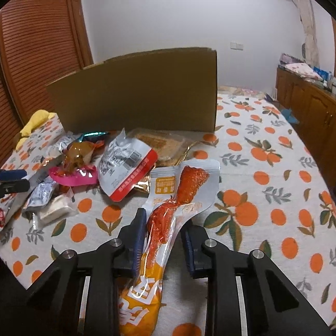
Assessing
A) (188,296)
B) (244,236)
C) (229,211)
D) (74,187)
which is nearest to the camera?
(188,296)

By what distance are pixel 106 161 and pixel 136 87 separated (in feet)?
0.378

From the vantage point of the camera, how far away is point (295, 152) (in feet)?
0.600

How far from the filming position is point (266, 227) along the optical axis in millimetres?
119

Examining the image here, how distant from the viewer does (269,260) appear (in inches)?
2.22

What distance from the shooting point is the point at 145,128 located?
25.3cm

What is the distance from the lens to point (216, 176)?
0.333 feet

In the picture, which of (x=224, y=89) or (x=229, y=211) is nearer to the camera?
(x=229, y=211)

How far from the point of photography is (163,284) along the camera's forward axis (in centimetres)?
9.7

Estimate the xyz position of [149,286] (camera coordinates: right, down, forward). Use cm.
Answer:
(-0.9, 6.2, 6.6)

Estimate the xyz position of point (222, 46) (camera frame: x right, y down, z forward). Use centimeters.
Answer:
(69.0, -149.5, 146.1)

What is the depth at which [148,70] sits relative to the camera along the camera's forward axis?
0.180 metres

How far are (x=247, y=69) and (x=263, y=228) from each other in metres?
2.212

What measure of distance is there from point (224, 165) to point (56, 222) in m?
0.208

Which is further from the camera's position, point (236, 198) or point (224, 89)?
point (224, 89)

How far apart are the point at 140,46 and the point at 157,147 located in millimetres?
2120

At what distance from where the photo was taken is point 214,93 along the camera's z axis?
18.7 centimetres

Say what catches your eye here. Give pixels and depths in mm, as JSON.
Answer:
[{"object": "orange-and-white chicken-foot pouch", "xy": [163, 227], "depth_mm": 95}]
